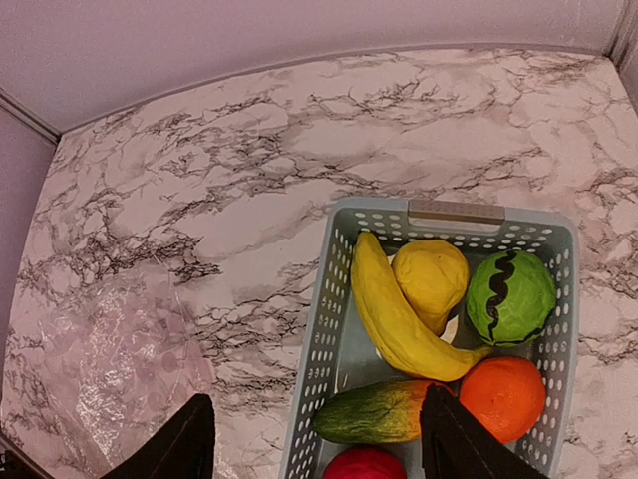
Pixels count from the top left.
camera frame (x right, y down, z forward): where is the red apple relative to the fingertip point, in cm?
(4.1, 12.9, 13.6)
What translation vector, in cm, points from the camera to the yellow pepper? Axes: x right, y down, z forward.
(9.4, 3.3, 25.7)
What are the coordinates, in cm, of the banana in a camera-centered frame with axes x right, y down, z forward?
(6.4, 6.4, 25.3)
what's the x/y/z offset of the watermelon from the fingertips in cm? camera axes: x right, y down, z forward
(14.6, -0.8, 12.8)
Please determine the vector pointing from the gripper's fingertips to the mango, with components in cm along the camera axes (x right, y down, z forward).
(4.9, 8.8, 15.1)
